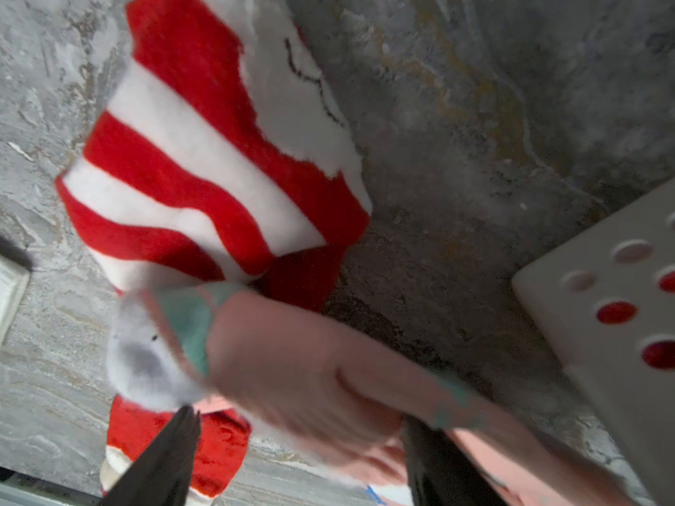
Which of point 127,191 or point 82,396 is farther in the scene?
point 82,396

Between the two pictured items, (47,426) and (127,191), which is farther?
(47,426)

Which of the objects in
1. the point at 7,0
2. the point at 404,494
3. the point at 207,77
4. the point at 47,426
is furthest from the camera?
the point at 47,426

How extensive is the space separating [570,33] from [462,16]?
0.03 meters

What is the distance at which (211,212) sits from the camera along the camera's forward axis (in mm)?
90

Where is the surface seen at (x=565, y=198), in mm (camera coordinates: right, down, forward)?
(78, -18, 120)

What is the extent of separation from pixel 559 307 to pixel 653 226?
3.3 cm

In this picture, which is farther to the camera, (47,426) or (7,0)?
(47,426)

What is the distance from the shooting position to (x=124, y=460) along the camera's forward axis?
184 millimetres

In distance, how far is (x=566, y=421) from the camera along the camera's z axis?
163mm

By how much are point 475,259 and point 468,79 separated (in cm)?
6.1

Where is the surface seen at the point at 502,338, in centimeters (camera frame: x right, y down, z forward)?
(6.9, 3.4, 14.6)

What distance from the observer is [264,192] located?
87 millimetres

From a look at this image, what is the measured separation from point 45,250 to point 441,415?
0.18 metres

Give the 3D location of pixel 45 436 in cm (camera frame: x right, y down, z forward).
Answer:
(-19.9, 11.7, 19.7)

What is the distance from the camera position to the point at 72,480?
21.6 cm

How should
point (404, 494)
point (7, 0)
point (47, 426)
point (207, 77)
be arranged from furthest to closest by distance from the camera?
point (47, 426) > point (404, 494) > point (7, 0) > point (207, 77)

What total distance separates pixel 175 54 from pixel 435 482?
0.11m

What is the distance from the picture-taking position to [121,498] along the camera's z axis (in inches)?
2.33

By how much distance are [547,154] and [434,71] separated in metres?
0.05

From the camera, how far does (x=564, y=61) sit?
10.4 centimetres

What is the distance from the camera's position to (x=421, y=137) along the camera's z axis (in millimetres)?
114

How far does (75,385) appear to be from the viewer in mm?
175
